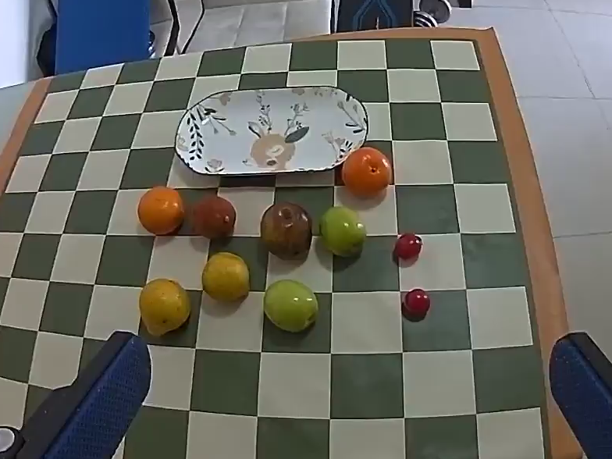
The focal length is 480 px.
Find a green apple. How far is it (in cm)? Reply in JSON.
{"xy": [342, 229], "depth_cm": 55.6}
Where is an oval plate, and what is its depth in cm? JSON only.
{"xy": [272, 130], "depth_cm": 68.3}
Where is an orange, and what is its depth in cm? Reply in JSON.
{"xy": [159, 208], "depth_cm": 57.8}
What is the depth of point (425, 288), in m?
0.555
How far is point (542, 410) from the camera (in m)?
0.468
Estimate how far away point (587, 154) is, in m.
1.550
